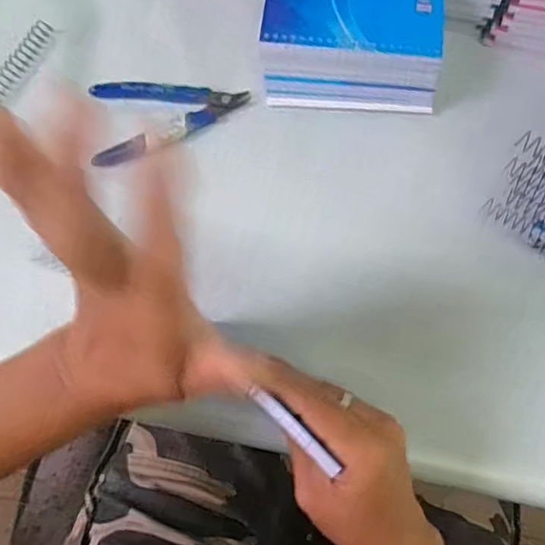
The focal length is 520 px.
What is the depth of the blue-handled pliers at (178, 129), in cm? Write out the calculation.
Opposite edges: (94, 98), (251, 93)
Real size across the view ~ 12.0 cm
Size in the image = sqrt((251 - 94)**2 + (98 - 93)**2) = 157 px
Distance = focal length * real size / size in the image = 520 * 12.0 / 157 = 39.7 cm
